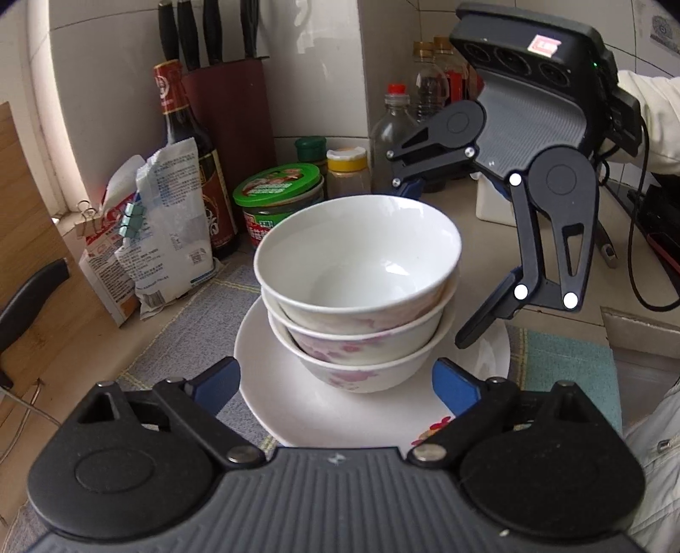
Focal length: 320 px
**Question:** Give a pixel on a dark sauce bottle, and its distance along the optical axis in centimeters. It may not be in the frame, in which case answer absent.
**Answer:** (x=198, y=135), 29.2 cm

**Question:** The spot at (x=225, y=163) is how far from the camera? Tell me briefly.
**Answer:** It's roughly 34.2 cm from the lens.

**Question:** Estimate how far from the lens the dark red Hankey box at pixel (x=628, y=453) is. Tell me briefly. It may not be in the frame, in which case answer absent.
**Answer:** absent

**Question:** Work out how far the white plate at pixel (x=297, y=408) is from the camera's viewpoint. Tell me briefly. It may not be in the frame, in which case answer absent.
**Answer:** The depth is 19.8 cm.

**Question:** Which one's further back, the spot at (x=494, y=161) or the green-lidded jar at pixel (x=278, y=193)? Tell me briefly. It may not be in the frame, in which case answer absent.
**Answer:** Looks like the green-lidded jar at pixel (x=278, y=193).

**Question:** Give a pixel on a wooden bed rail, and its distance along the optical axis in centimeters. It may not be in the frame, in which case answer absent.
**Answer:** absent

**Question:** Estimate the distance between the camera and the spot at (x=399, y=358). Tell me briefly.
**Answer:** It's roughly 16.2 cm from the lens.

